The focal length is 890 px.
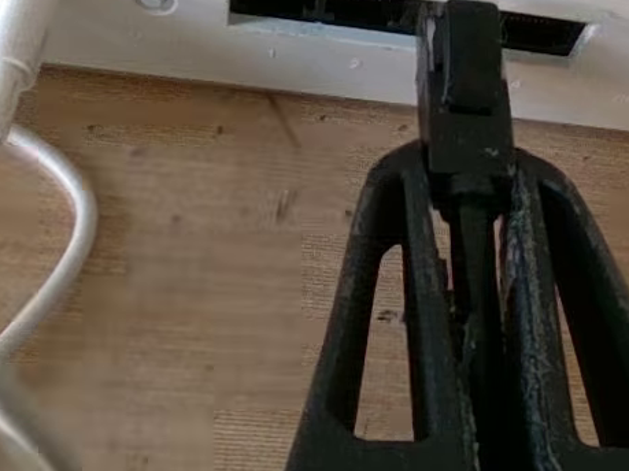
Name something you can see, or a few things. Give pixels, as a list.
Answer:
- ethernet cable (465,104)

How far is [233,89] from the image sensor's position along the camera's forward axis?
14.9 centimetres

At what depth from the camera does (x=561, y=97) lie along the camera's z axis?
14.7cm

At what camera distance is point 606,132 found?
0.154 meters

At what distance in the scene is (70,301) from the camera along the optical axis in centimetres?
12.9

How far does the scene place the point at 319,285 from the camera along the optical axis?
135mm

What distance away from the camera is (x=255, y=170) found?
0.142 metres

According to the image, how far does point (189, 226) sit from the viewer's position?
137 millimetres

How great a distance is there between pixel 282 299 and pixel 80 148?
0.131 ft

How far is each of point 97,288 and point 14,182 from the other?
22mm

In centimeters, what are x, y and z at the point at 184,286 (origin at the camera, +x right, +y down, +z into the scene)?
(-1.9, 0.7, 13.2)

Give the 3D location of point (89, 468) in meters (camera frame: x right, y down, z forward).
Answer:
(-0.029, 0.030, 0.119)

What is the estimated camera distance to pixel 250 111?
5.79 inches
